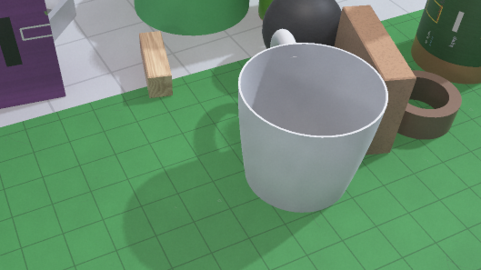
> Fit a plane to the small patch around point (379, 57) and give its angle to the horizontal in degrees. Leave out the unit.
1
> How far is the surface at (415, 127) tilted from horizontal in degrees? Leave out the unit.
90
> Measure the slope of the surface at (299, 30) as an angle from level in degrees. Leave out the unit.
62
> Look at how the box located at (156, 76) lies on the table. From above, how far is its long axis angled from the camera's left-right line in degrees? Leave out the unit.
76
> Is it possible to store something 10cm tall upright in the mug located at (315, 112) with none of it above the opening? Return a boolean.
False
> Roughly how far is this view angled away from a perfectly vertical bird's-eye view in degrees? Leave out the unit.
46
